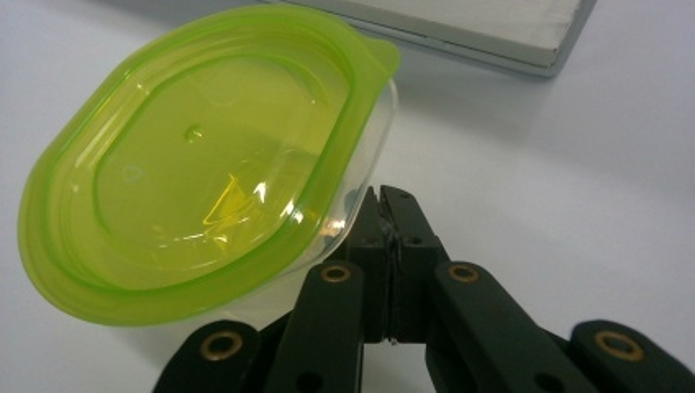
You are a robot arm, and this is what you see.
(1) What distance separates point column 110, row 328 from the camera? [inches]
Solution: 5.7in.
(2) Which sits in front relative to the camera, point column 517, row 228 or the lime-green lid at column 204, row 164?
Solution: Point column 517, row 228.
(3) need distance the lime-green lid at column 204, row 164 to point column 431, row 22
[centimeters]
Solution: 13.1cm.
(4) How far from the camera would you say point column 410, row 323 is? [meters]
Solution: 0.078m.
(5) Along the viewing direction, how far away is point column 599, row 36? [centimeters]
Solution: 17.3cm.
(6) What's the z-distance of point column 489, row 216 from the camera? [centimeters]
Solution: 14.2cm.
